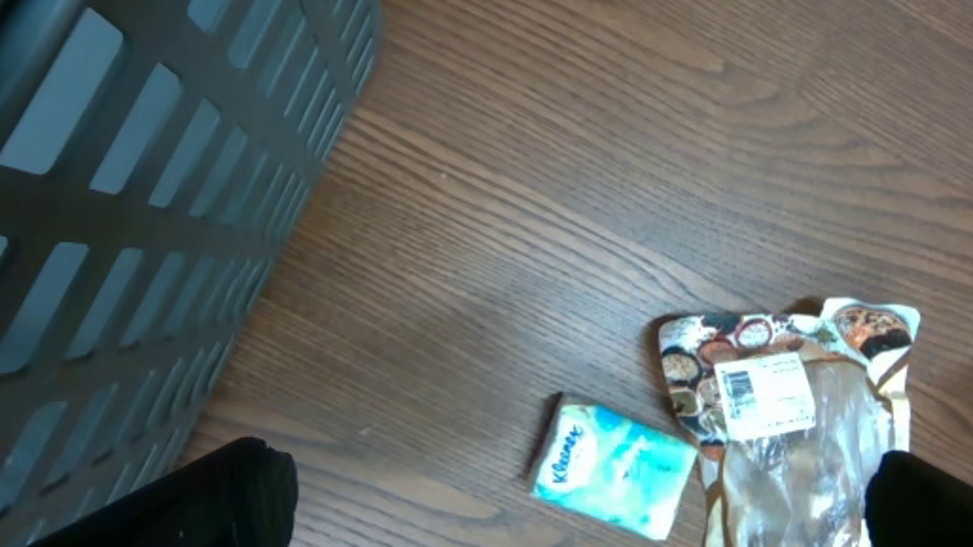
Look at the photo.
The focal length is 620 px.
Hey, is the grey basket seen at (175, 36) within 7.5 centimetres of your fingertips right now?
No.

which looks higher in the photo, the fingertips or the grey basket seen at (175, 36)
The grey basket seen at (175, 36).

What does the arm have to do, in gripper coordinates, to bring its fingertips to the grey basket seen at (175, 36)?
Left 8.2 centimetres, up 5.8 centimetres and forward 6.3 centimetres.

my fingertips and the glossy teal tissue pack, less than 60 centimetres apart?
Yes.

